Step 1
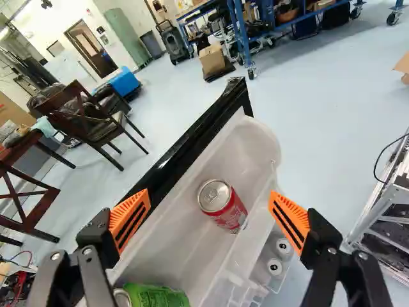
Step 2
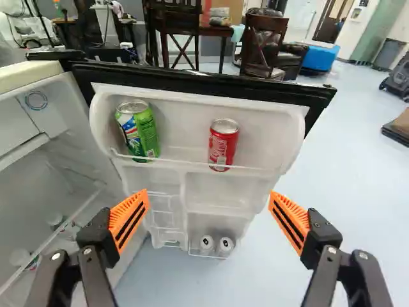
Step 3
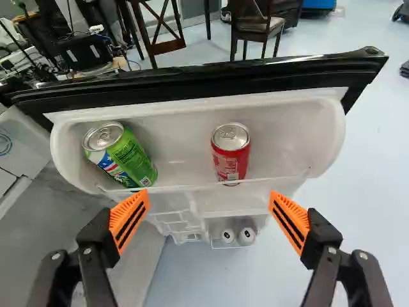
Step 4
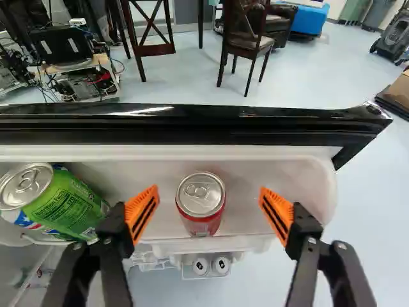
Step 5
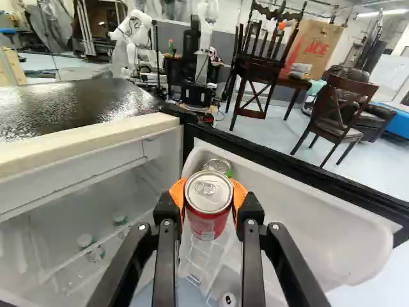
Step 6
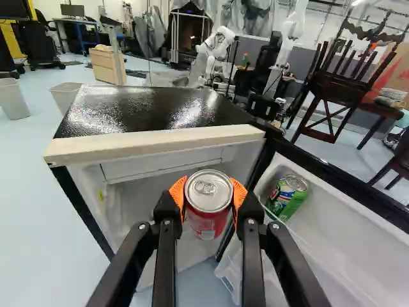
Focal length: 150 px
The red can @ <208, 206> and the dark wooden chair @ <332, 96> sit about two hundred three centimetres from each other.
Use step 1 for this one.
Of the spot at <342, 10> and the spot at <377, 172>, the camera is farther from the spot at <342, 10>.
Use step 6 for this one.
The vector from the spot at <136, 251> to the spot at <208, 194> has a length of seven centimetres.
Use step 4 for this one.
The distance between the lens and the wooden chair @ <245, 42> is one hundred forty-one centimetres.
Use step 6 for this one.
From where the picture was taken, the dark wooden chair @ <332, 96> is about one hundred fifty-six centimetres away.
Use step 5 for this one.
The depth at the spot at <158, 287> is eight centimetres.
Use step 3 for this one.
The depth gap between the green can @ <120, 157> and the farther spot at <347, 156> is eighty-three centimetres.
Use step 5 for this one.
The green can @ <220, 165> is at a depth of thirty-three centimetres.
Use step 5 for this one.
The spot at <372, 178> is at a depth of one hundred seventy-two centimetres.
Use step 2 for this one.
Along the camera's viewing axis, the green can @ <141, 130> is twenty-seven centimetres out.
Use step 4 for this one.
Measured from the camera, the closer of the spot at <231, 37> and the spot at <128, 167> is the spot at <128, 167>.
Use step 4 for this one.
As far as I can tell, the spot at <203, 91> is one hundred seventy-one centimetres from the camera.
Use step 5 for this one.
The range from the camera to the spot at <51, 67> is three hundred thirty-four centimetres.
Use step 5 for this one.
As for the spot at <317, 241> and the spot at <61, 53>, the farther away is the spot at <61, 53>.
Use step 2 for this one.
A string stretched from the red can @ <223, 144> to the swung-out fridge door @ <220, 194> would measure twenty-three centimetres.
